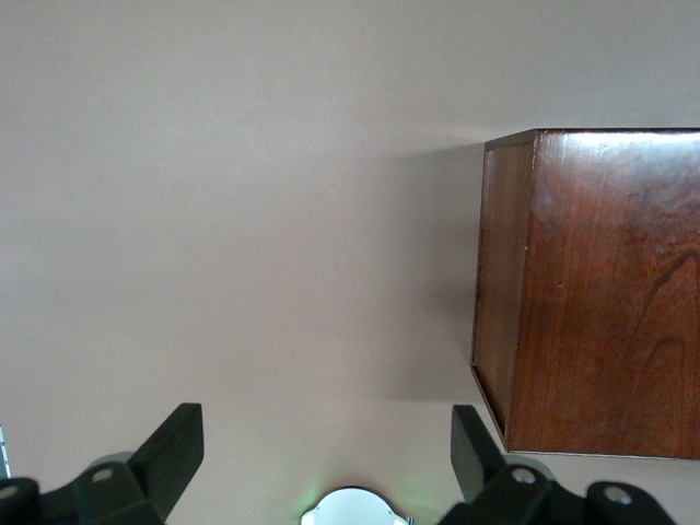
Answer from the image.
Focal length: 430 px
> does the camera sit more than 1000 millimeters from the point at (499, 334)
nope
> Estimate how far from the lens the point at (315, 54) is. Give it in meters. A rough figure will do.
about 0.59 meters
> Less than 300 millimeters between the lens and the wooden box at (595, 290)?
nope
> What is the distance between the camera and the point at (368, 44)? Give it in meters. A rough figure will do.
about 0.58 meters
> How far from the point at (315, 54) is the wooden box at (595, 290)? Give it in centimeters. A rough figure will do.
about 47 centimeters
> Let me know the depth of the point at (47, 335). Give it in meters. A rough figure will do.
about 0.71 meters
